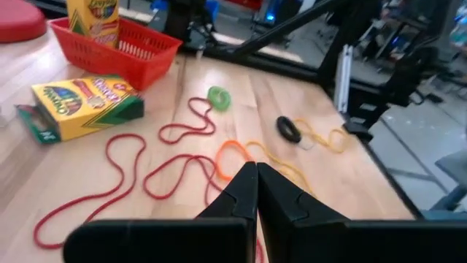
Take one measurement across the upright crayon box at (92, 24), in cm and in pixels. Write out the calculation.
True size ≈ 7.3 cm
Endpoints: (69, 24), (118, 24)
Size in pixels = 118 - 69 = 49 px
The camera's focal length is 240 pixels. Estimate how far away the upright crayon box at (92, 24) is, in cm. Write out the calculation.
Depth = focal length * true size / size in pixels = 240 * 7.3 / 49 = 35.8 cm
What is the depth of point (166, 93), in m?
0.37
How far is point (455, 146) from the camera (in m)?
2.70
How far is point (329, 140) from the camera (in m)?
0.41
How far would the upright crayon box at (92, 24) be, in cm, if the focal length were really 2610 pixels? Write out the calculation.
Depth = focal length * true size / size in pixels = 2610 * 7.3 / 49 = 388.8 cm
